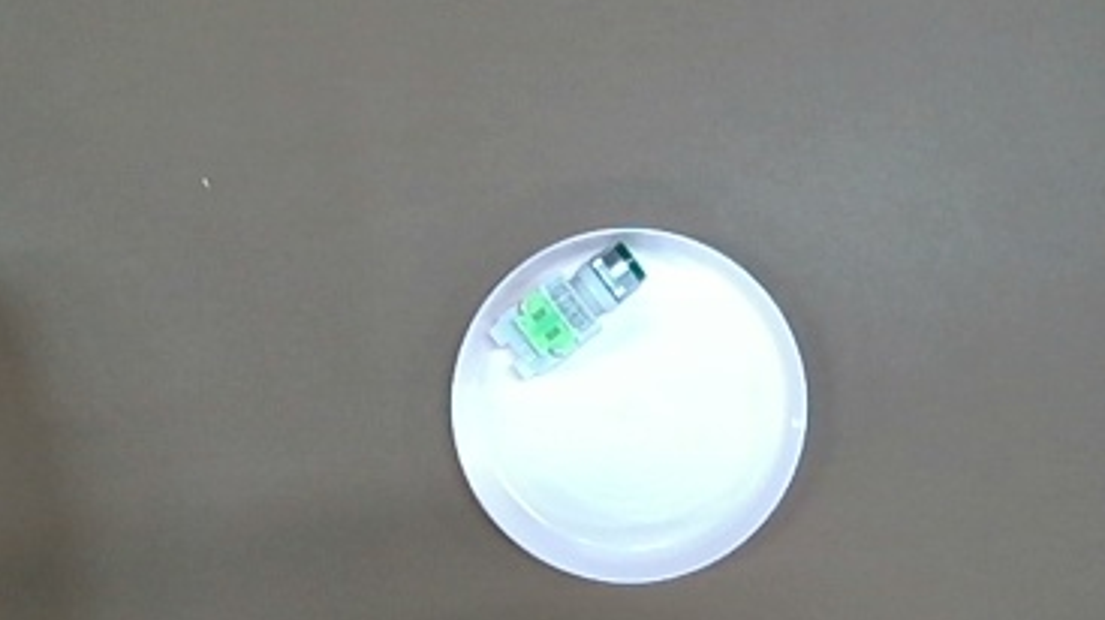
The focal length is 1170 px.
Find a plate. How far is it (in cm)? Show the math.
Pixel: (633, 461)
Endpoints: (453, 406), (805, 406)
Span in pixels = 805 - 453 = 352 px
Actual span ≈ 18.4 cm
Depth = focal length * actual span / span in pixels = 1170 * 18.4 / 352 = 61.2 cm
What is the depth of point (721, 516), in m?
0.618
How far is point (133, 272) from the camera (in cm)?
62.9
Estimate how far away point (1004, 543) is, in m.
0.620
